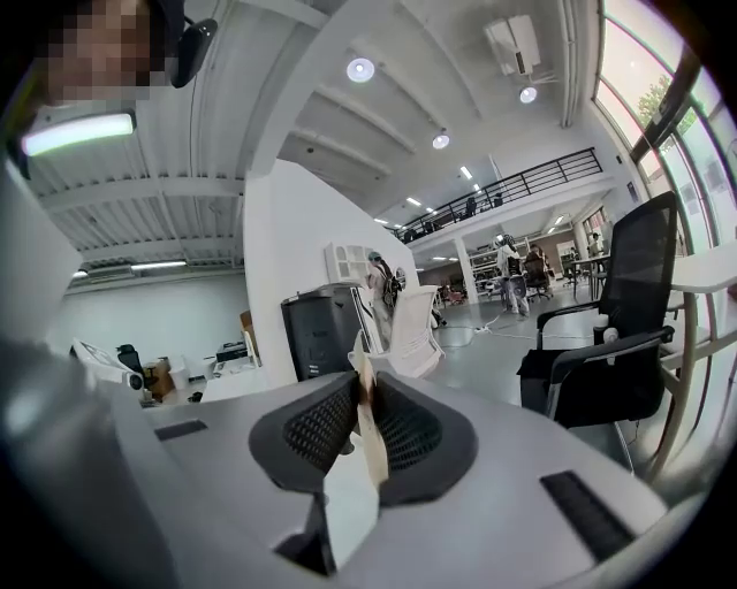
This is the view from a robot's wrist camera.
**Question:** Which sits further from the lens, pixel column 468, row 151 or pixel column 296, row 349? Use a full sentence.
**Answer:** Comparing pixel column 296, row 349 with pixel column 468, row 151, the object at greater depth is pixel column 468, row 151.

**Question:** Report the depth value at pixel column 488, row 323. Round it. Use a full sentence.
**Answer:** From the lens, pixel column 488, row 323 is about 2.7 m away.

**Question:** Not the pixel distance, the real one: how far is pixel column 227, row 215 from pixel column 275, row 322? Round it. Use a full sentence.
**Answer:** The distance from pixel column 227, row 215 to pixel column 275, row 322 is 2.2 m.

**Question:** Find the distance between pixel column 275, row 322 and the camera. Round it. Use a full sentence.
**Answer:** Relative to the camera, pixel column 275, row 322 sits at a depth of 1.4 m.

**Question:** Of pixel column 227, row 215 and pixel column 476, row 289, which one is farther from the camera? Use a full sentence.
**Answer:** Seen from the camera, of pixel column 476, row 289 and pixel column 227, row 215 the further one is pixel column 476, row 289.

**Question:** What depth does the camera see pixel column 464, row 333 at? Round it. Use a full sentence.
**Answer:** Along the camera's viewing axis, pixel column 464, row 333 is 2.6 m out.

